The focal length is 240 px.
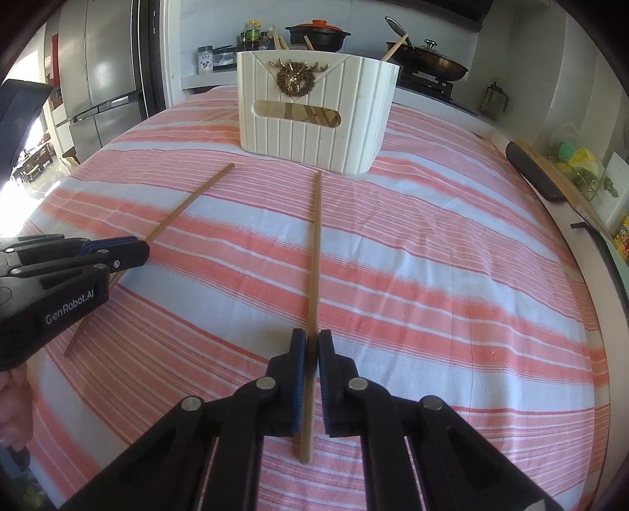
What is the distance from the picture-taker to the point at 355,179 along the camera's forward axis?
0.746 feet

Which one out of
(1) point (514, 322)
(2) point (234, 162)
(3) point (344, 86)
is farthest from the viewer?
(2) point (234, 162)

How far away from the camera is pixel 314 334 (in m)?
0.126

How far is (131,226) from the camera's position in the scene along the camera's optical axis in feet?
0.550

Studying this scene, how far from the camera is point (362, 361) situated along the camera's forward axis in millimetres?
121

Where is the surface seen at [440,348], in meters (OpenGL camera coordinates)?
(0.079, -0.047, -0.127)

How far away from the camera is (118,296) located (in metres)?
0.127

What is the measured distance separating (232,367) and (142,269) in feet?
0.325

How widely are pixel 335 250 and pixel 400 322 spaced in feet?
0.214

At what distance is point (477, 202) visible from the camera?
235 mm

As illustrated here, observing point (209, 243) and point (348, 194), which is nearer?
point (209, 243)

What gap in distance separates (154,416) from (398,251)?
0.191m

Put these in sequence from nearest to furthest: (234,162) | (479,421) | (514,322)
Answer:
1. (479,421)
2. (514,322)
3. (234,162)

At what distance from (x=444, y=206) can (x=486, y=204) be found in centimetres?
8.8

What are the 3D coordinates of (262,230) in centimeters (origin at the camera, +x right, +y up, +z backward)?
(-3.5, 3.0, -17.3)

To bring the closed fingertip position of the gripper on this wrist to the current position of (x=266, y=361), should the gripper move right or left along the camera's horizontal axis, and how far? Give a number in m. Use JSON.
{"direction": "left", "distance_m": 0.023}

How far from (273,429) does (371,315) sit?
0.092 meters

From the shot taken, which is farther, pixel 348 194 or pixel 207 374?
pixel 348 194

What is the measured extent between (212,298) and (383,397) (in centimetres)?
10.9

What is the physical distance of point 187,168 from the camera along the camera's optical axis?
22.4cm

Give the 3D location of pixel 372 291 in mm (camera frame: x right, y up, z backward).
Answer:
(39, -12, -149)

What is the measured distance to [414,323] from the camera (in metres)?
0.137

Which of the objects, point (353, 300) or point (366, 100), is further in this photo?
point (366, 100)

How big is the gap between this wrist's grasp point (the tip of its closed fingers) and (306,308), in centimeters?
1.8

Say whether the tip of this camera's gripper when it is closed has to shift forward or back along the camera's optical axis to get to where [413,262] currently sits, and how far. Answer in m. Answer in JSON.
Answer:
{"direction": "forward", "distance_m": 0.038}

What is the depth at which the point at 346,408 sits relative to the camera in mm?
68

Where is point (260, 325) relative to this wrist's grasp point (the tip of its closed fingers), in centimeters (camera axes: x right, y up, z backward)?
(-2.9, 0.7, 0.1)
